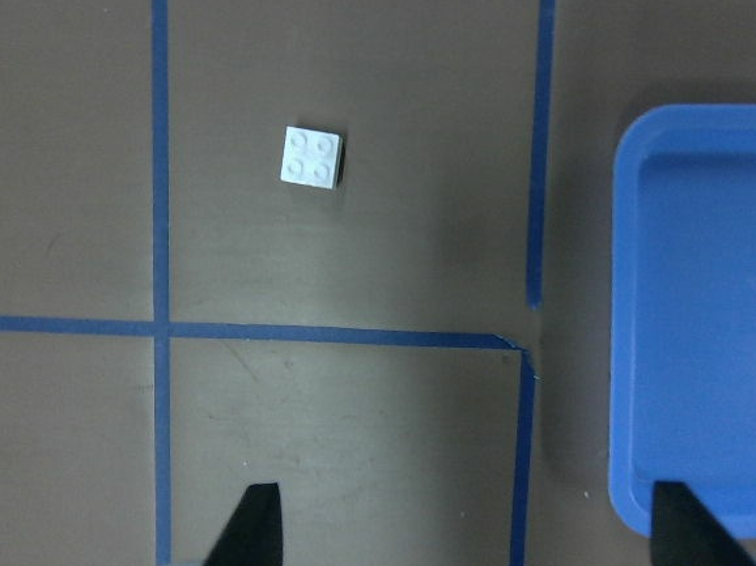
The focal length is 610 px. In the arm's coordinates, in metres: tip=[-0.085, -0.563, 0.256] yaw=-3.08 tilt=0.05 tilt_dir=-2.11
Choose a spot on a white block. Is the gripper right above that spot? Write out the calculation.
White block: pixel (311, 152)
Spot straight below the gripper: (433, 332)
Offset right in the picture ≈ -0.073 m
Offset up in the picture ≈ 0.116 m
Picture right, in the arm's axes = (cos(yaw), sin(yaw)) = (cos(-3.08), sin(-3.08)) = (-0.998, -0.062)
Picture up, in the arm's axes = (-sin(yaw), cos(yaw)) = (0.062, -0.998)
Move = offset right * picture right + offset up * picture up = -0.073 * (-0.998, -0.062) + 0.116 * (0.062, -0.998) = (0.080, -0.111) m
New position = tip + move = (-0.085, -0.563) + (0.080, -0.111) = (-0.005, -0.674) m
Length of the move = sqrt(0.080^2 + (-0.111)^2) = 0.137 m
Lined up (within 0.02 m)? 0.137 >= 0.02, so no
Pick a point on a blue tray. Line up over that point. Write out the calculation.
Blue tray: pixel (725, 379)
Spot straight below the gripper: (433, 332)
Offset right in the picture ≈ 0.194 m
Offset up in the picture ≈ -0.036 m
Picture right, in the arm's axes = (cos(yaw), sin(yaw)) = (cos(-3.08), sin(-3.08)) = (-0.998, -0.062)
Picture up, in the arm's axes = (-sin(yaw), cos(yaw)) = (0.062, -0.998)
Move = offset right * picture right + offset up * picture up = 0.194 * (-0.998, -0.062) + (-0.036) * (0.062, -0.998) = (-0.196, 0.024) m
New position = tip + move = (-0.085, -0.563) + (-0.196, 0.024) = (-0.281, -0.539) m
Length of the move = sqrt((-0.196)^2 + 0.024^2) = 0.197 m
Lined up before moving (within 0.02 m)? 0.197 >= 0.02, so no
